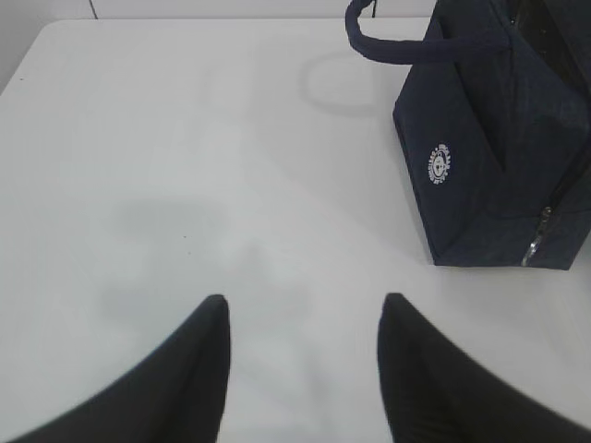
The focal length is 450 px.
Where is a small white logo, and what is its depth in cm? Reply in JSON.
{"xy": [440, 165], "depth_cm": 40.3}
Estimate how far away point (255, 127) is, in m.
0.54
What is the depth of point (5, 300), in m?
0.40
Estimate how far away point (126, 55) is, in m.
0.63
